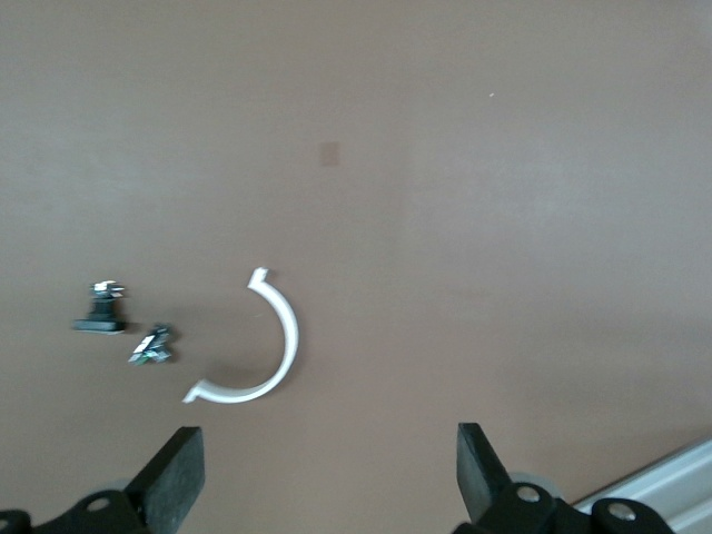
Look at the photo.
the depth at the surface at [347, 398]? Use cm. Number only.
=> 56
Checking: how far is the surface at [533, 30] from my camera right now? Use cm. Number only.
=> 53
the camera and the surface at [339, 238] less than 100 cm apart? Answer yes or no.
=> Yes.
